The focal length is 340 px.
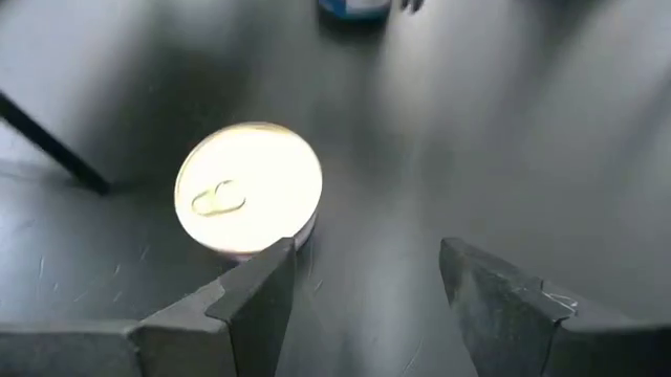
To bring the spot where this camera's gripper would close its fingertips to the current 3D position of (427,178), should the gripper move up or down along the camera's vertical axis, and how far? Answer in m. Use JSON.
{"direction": "up", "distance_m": 0.029}

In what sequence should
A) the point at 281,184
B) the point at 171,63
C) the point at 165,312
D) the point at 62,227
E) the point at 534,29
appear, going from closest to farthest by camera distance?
1. the point at 165,312
2. the point at 281,184
3. the point at 62,227
4. the point at 171,63
5. the point at 534,29

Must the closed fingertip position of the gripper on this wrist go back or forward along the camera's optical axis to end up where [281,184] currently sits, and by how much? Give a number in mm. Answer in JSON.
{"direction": "forward", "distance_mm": 93}

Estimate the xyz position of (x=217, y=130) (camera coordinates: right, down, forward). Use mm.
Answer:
(-97, -49, 270)

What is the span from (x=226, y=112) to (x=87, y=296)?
16.2 cm

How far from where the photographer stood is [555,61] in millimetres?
327

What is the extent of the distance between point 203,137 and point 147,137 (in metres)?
0.04

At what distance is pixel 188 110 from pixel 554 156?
0.30 m

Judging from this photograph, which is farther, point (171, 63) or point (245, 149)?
point (171, 63)

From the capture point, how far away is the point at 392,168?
26.2 centimetres

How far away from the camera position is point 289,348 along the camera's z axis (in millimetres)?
201

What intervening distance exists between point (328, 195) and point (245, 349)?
186 millimetres

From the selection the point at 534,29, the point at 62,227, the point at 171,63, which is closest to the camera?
the point at 62,227

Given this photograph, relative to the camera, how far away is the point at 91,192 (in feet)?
0.79

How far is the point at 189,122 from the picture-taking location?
0.27m

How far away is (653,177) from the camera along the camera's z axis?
270 mm

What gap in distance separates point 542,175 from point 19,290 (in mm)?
370

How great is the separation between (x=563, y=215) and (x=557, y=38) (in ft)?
0.67

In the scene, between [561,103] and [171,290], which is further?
[561,103]

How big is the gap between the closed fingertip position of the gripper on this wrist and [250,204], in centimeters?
10.6

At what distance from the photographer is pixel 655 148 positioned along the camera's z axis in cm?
28.4

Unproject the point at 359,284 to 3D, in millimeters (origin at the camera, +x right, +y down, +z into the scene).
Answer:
(13, 60, 220)

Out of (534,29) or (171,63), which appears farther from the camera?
(534,29)

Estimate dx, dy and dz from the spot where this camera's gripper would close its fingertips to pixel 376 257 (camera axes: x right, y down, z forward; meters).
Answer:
(0.016, 0.025, 0.119)

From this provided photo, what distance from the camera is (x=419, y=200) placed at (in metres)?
0.25

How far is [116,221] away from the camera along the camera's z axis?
0.23 meters

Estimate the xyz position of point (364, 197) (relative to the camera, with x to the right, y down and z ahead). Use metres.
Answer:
(0.019, 0.004, 0.249)
